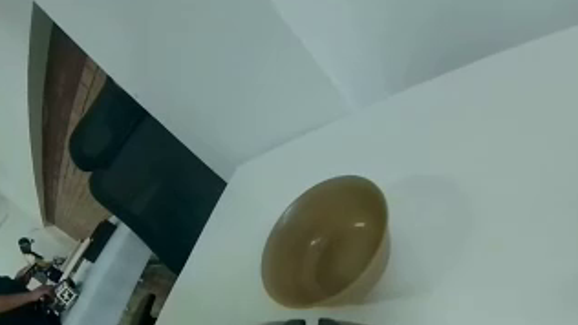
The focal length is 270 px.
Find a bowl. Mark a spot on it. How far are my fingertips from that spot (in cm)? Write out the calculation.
Where the fingertips would meet: pixel (291, 317), depth ≈ 10.7 cm
Bowl: pixel (326, 243), depth ≈ 24.9 cm
Ahead = object depth − fingertip depth = 24.9 − 10.7 = 14.2 cm
Right of the fingertips ≈ 2.4 cm
Down from the fingertips ≈ -0.1 cm
Total distance = √(ahead² + right² + down²) = √(14.2² + 2.4² + (-0.1)²) = 14.4 cm
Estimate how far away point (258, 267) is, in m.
0.315
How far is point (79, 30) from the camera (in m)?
0.415
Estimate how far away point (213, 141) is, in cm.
57.4
